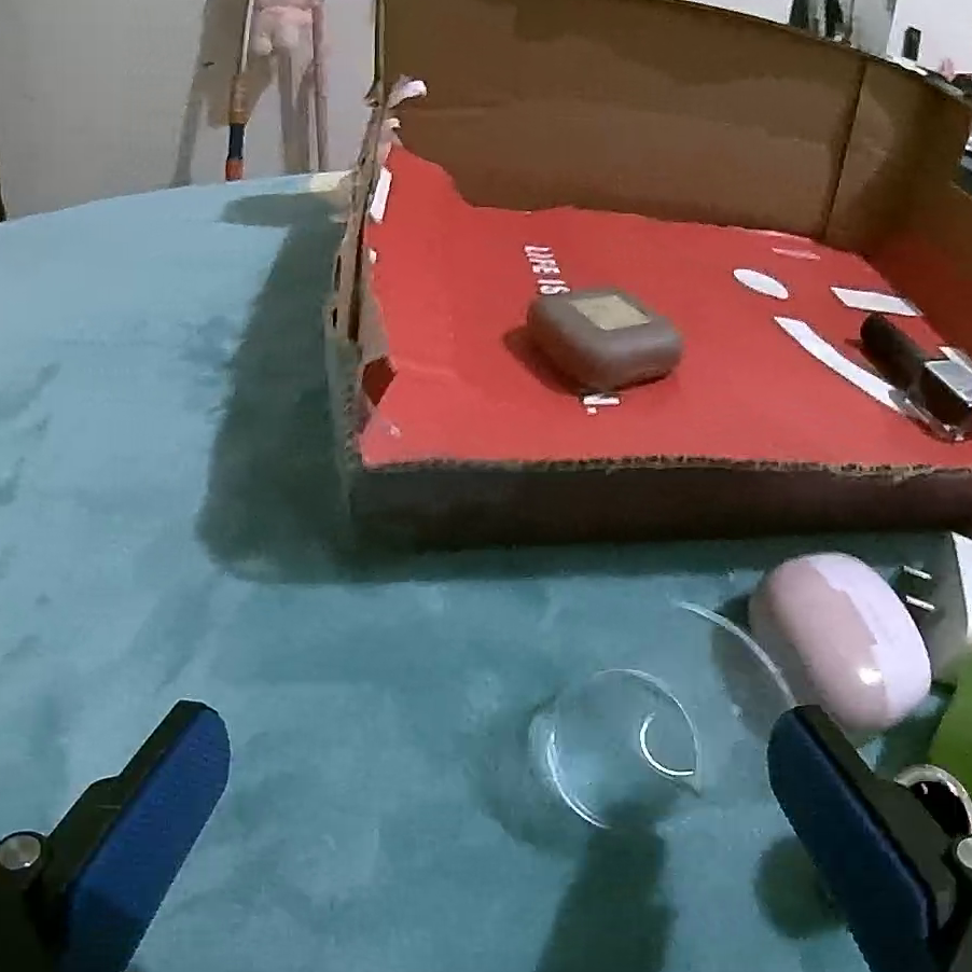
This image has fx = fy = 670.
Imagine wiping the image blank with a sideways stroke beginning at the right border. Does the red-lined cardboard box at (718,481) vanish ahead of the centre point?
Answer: yes
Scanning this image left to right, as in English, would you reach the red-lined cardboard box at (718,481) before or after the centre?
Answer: after
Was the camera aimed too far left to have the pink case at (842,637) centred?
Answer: yes
